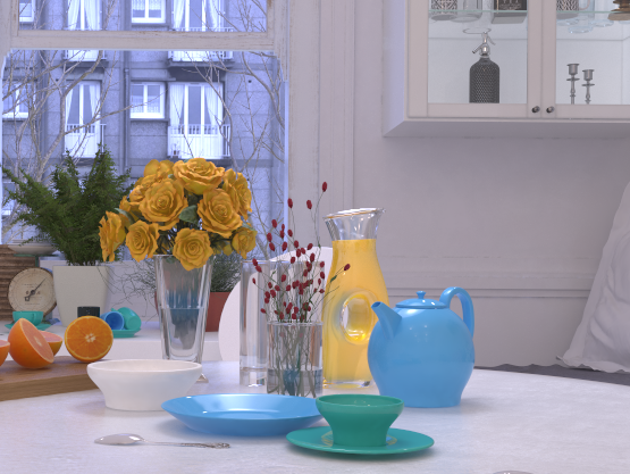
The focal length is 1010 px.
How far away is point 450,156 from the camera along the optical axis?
350cm

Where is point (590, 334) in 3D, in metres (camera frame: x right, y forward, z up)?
(0.89, 3.35, -0.32)

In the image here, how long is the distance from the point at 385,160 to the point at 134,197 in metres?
2.05

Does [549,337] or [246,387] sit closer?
[246,387]

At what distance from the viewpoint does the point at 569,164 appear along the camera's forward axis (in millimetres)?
3537

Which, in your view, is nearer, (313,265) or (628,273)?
(313,265)

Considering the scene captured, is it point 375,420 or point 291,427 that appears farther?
point 291,427

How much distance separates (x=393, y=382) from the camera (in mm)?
1299

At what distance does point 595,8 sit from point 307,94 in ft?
3.11

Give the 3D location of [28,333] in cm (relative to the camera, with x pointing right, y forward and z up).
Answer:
(-42, 143, -14)

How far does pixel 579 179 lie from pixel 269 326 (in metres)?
2.45

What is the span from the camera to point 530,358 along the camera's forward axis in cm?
351

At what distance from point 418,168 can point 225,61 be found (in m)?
3.55

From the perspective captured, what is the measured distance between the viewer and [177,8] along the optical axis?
3557 millimetres

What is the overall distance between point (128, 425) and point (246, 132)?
18.8 ft

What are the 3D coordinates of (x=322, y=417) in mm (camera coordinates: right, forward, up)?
(8, 1094, -196)

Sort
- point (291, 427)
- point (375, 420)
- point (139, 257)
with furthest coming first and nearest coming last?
1. point (139, 257)
2. point (291, 427)
3. point (375, 420)

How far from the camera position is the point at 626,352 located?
310 cm

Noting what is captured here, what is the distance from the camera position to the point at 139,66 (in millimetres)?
6704

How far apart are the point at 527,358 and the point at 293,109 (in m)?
1.16

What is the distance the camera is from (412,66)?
3.09m

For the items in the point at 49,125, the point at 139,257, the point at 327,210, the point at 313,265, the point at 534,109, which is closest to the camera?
the point at 139,257

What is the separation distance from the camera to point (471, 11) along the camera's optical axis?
3.11 metres
